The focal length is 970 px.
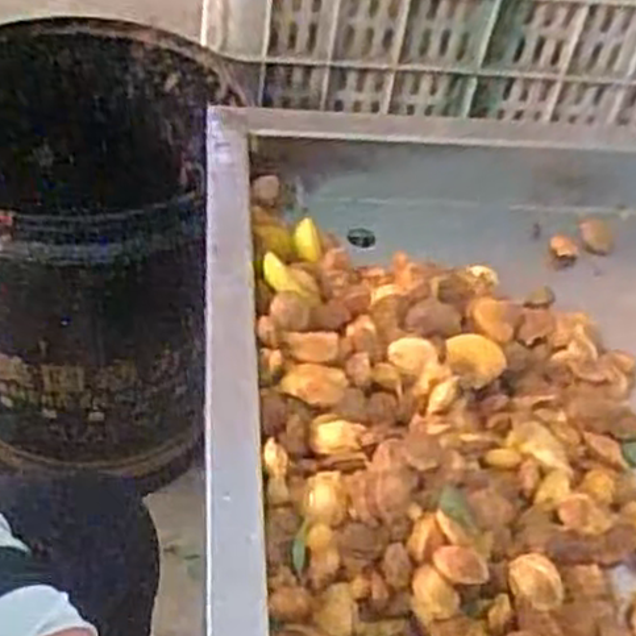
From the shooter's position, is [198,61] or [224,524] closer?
[224,524]

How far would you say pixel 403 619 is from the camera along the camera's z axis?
44.1 cm

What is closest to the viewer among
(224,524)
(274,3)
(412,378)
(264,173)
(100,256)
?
(224,524)

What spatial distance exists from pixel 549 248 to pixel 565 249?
1.0 cm

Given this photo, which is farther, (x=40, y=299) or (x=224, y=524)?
(x=40, y=299)

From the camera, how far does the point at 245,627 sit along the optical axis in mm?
388

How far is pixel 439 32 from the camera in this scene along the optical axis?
91.3cm

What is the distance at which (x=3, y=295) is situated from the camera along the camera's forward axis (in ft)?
2.441

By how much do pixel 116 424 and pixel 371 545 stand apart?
1.526ft

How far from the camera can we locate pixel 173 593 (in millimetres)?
909

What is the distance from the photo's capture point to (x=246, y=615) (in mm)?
392

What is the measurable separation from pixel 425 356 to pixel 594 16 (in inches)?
19.94

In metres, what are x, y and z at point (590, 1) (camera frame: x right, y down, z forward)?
(0.231, -0.267, 0.911)

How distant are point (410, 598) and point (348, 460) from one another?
7.4cm

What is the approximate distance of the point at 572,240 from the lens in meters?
0.682

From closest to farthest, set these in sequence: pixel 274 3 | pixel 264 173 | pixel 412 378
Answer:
1. pixel 412 378
2. pixel 264 173
3. pixel 274 3

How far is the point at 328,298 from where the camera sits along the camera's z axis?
55.9cm

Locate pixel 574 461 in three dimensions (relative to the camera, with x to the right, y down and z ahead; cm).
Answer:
(13.7, 7.8, 52.8)

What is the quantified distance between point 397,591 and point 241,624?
3.46 inches

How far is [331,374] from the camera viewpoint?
52.2 centimetres

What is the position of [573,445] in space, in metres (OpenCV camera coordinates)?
(0.138, 0.070, 0.536)

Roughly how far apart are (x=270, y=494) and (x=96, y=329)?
37.6cm
